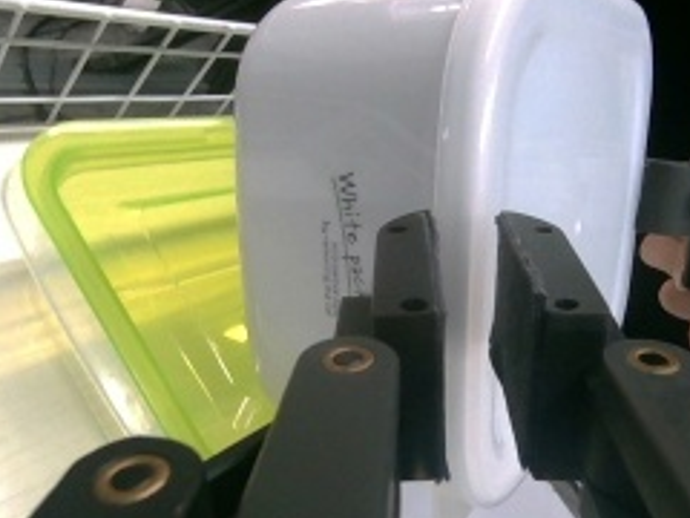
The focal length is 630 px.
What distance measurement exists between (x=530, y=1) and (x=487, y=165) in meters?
0.041

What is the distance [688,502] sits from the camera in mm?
48

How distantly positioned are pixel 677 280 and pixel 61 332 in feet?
0.765

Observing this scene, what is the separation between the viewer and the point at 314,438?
0.063 meters

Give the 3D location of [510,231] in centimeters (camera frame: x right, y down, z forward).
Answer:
(2.8, -0.5, 10.3)

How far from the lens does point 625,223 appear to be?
190mm

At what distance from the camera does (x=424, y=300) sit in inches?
3.28

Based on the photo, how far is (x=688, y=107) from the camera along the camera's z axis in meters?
1.060

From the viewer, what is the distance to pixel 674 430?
0.186ft

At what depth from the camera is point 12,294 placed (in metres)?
0.193

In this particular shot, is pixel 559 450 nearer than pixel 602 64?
Yes

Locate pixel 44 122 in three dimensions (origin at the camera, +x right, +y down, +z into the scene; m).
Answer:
(-0.104, -0.048, 0.236)

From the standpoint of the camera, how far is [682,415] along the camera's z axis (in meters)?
0.058

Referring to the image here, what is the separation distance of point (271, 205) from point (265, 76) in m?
0.031

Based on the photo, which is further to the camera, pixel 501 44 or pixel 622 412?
pixel 501 44

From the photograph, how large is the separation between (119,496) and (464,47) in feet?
0.287

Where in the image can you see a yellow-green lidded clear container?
[122,274]
